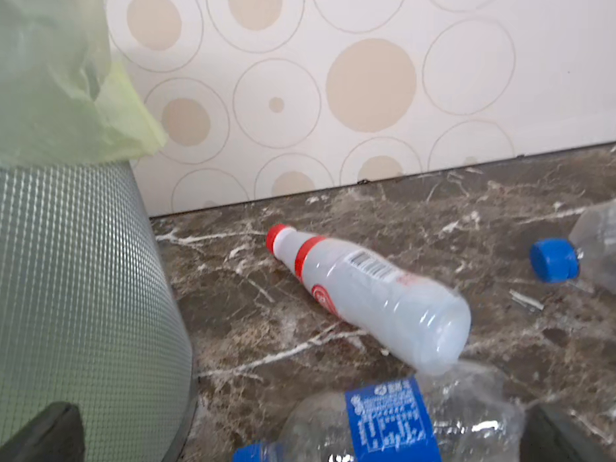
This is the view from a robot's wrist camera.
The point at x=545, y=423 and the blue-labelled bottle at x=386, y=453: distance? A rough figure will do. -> 16 centimeters.
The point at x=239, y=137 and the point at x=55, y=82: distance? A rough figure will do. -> 36 centimeters.
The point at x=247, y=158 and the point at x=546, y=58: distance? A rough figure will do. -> 36 centimeters.
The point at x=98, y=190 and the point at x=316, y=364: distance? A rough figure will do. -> 21 centimeters.
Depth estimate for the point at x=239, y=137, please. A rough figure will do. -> 53 centimeters.
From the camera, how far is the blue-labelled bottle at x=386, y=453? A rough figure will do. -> 24 centimeters.
